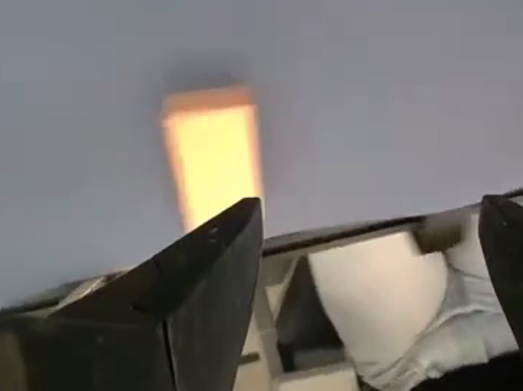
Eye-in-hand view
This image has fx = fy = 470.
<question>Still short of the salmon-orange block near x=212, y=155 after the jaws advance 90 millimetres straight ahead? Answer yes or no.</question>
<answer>No</answer>
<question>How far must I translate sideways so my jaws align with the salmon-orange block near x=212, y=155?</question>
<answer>Probably 5.3 centimetres to the left.</answer>
